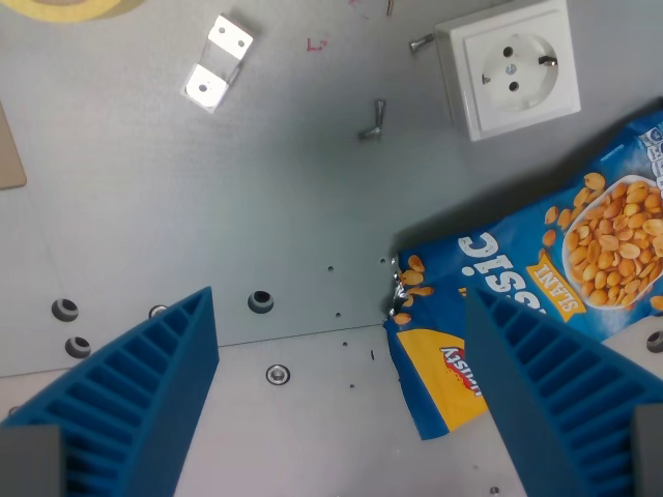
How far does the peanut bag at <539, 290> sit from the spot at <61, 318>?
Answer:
41.8 cm
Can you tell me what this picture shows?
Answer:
Looking down between two blue gripper fingers, you see a grey metallic surface with a blue bag of peanuts, a white power socket, a few small screws, a small clear-and-white part and part of a yellow ring.
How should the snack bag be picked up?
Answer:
Grip it gently by an edge so the bag doesn't tear and the contents aren't crushed.
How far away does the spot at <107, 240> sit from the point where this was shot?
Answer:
53.9 cm
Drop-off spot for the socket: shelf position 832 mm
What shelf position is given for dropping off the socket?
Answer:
832 mm
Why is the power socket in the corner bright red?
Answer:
It isn't red; it's white.
